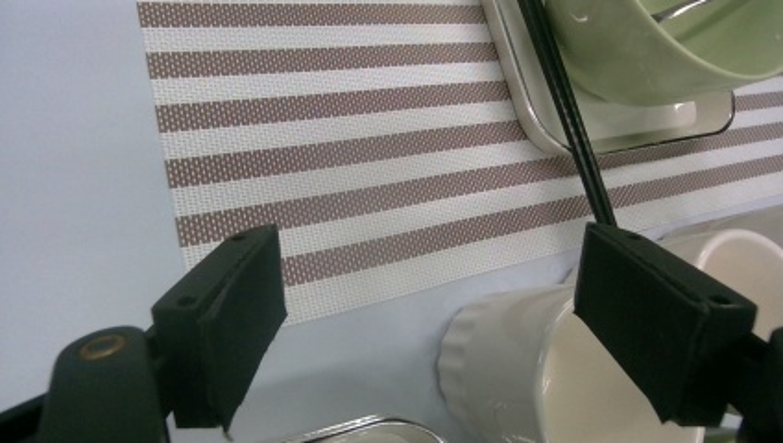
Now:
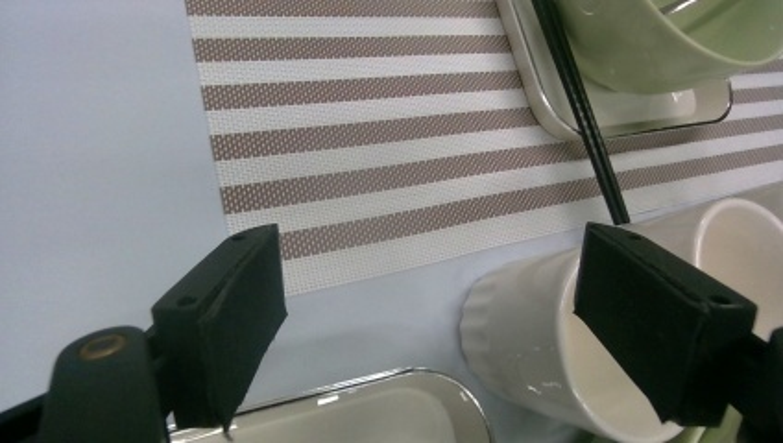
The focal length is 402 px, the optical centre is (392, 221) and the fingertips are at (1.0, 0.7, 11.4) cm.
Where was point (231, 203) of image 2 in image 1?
[188, 235]
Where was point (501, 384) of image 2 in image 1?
[477, 431]
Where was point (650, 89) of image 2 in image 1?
[647, 101]
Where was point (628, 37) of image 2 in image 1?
[622, 46]
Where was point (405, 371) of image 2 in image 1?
[380, 421]
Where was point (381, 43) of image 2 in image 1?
[356, 53]
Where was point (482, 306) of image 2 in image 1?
[460, 346]
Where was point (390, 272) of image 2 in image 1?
[365, 305]
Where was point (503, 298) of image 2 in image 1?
[482, 336]
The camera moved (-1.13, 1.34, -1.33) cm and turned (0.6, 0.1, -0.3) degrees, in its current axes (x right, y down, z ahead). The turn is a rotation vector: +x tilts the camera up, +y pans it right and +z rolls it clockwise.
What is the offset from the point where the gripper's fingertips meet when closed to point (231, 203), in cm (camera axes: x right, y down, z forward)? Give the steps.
Match in image 1: (188, 235)
Lens distortion: small
With the camera's turn undone = (188, 235) rotated by (-0.6, -0.1, 0.3) degrees = (187, 238)
Disparity in x = 187 - 231 = -44 px
Pixels from centre = 187 - 392 = -205 px
Depth = (focal length · move right - pixels from centre · move ahead) / disparity = (402 · (-1.13) - (-205) · (-1.33)) / (-44) = (-454.26 - 272.65) / (-44) = -726.91 / (-44) = 16.5 cm
Right of the camera = (x - centre x) · depth / focal length = (231 - 392) · 16.5 / 402 = -6.6 cm
Down from the camera = (y - centre y) · depth / focal length = (203 - 221) · 16.5 / 402 = -0.7 cm
From the fingertips = (right, down, depth) - fingertips = (-6.6, -0.7, 16.5) - (1.0, 0.7, 11.4) = (-7.6, -1.4, 5.1) cm
Would closing now pinch that exact spot? no
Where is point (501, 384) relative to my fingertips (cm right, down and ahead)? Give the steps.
Match in image 1: (477, 431)
Lens distortion: small
With the camera's turn undone = (477, 431) rotated by (-0.6, -0.1, 0.3) degrees = (476, 437)
Disparity in y = 437 - 384 = 53 px
Pixels from centre = 437 - 221 = 216 px
Depth = (focal length · move down - pixels from centre · move ahead) / disparity = (402 · 1.34 - 216 · (-1.33)) / 53 = (538.68 - (-287.28)) / 53 = 825.96 / 53 = 15.6 cm
Right of the camera = (x - centre x) · depth / focal length = (501 - 392) · 15.6 / 402 = 4.2 cm
Down from the camera = (y - centre y) · depth / focal length = (384 - 221) · 15.6 / 402 = 6.3 cm
From the fingertips = (right, down, depth) - fingertips = (4.2, 6.3, 15.6) - (1.0, 0.7, 11.4) = (3.2, 5.6, 4.2) cm
Would closing now pinch that exact spot? no
